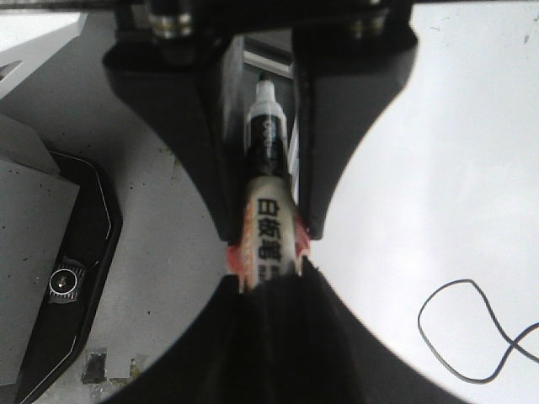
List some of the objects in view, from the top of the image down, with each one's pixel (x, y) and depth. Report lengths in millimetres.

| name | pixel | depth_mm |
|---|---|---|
| black plastic part | [344, 82] | 88 |
| black plastic part | [196, 108] | 97 |
| black plastic part | [61, 332] | 887 |

